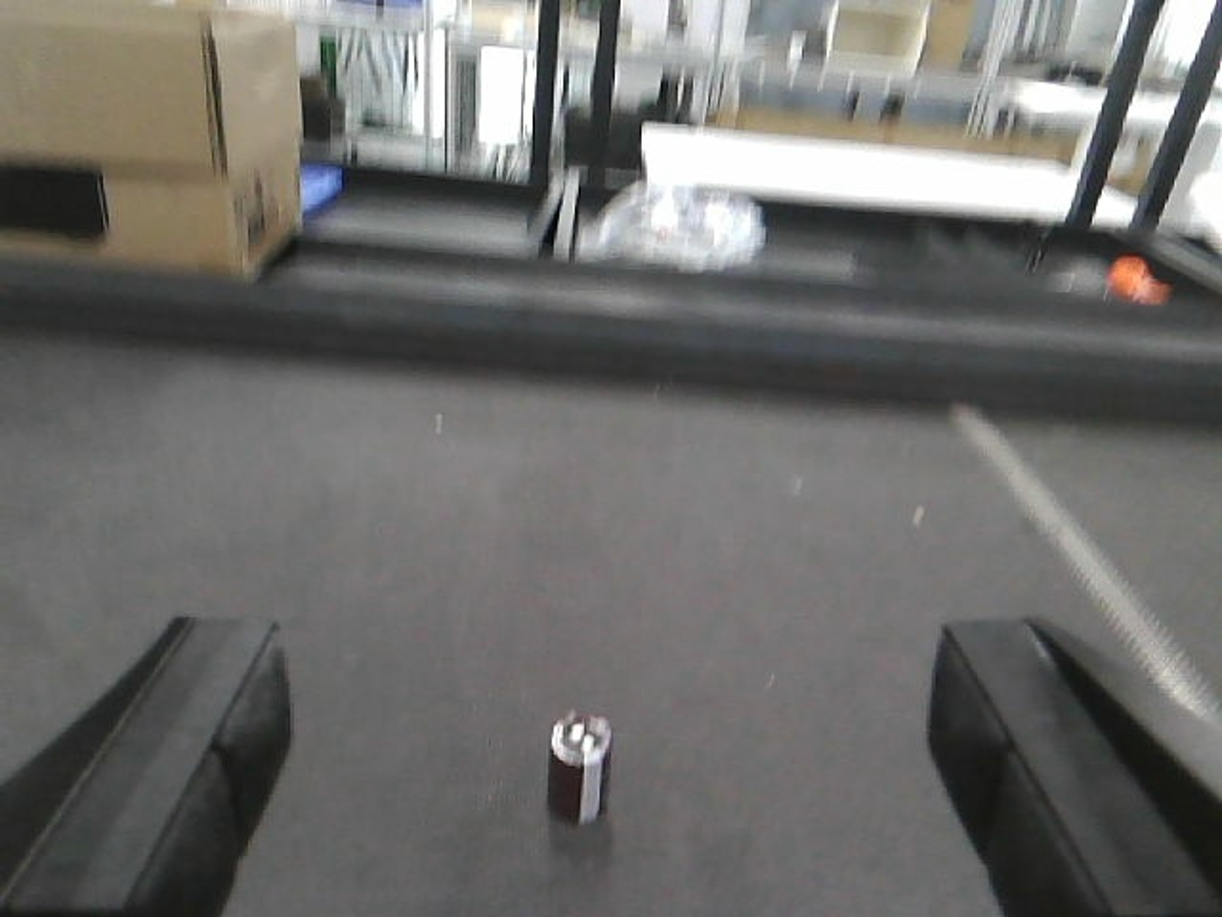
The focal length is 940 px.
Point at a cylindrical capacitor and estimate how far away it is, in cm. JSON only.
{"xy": [579, 768], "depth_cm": 44.3}
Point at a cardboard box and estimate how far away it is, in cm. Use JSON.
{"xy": [149, 138], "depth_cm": 84.8}
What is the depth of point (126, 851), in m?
0.078
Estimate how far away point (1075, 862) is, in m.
0.079
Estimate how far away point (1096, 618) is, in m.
0.640
